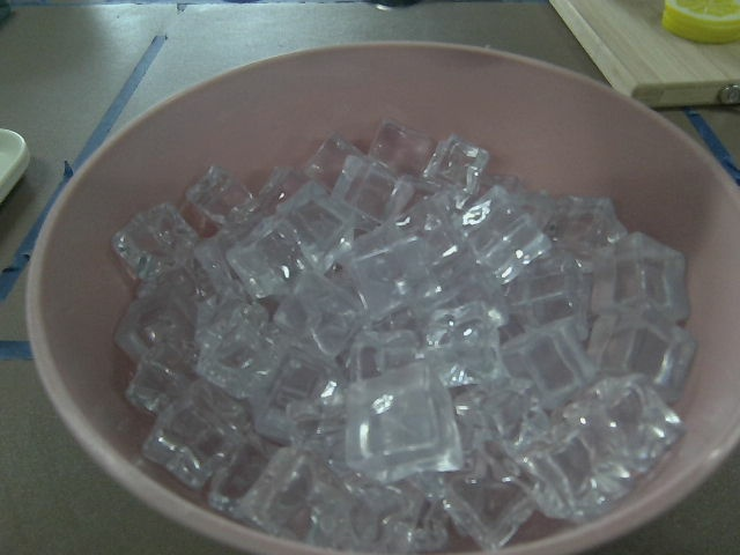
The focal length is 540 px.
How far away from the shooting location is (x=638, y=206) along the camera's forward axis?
0.637ft

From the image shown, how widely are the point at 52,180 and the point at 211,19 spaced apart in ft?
0.780

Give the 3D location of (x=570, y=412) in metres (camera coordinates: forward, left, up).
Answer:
(0.147, -0.055, -0.036)

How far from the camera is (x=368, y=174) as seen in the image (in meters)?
0.226

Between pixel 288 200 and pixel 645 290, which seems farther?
pixel 288 200

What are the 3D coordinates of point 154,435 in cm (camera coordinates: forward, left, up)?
(14.3, 5.7, -4.1)

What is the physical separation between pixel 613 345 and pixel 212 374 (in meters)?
0.122

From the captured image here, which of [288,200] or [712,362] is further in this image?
[288,200]

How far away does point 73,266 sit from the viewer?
0.153 meters

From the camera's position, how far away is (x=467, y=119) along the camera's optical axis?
23.2cm

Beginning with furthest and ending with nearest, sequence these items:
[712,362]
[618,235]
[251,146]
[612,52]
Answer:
[612,52] → [251,146] → [618,235] → [712,362]

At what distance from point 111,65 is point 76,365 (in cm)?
37.3

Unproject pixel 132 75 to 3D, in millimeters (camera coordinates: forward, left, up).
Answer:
(413, 183, 158)

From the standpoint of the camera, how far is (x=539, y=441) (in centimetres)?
14.4

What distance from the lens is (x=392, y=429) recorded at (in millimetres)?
141

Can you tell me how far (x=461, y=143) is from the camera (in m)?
0.232

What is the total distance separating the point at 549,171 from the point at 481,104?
0.040 metres

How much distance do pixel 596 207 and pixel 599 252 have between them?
0.020 metres

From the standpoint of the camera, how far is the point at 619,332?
0.165 m

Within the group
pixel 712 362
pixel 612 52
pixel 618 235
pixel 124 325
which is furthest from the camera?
pixel 612 52

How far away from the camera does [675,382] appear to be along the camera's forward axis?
15.0 centimetres

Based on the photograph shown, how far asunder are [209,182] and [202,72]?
248mm

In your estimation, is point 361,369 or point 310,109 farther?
point 310,109
